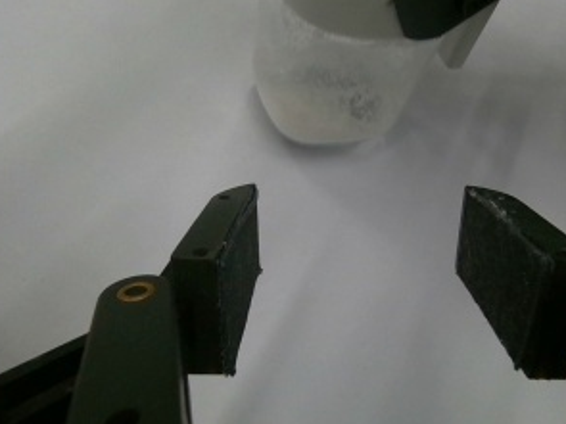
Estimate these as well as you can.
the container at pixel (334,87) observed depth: 185 mm
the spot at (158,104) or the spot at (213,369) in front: The spot at (213,369)
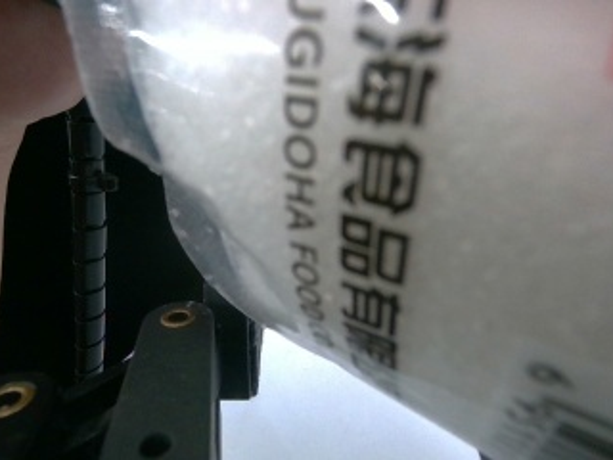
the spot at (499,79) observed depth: 47 mm
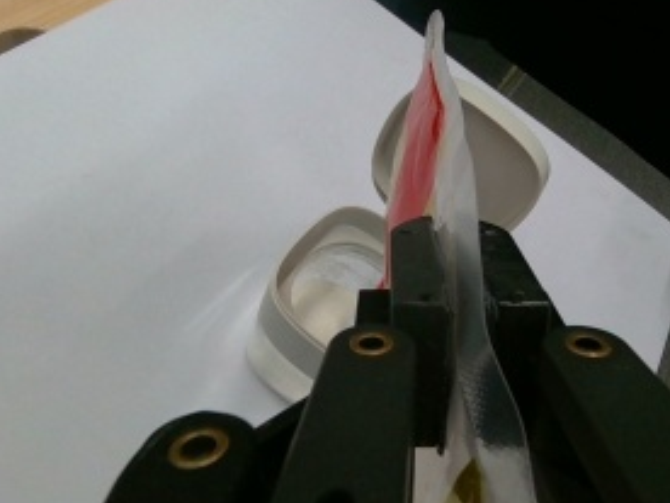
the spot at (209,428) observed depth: 64 mm
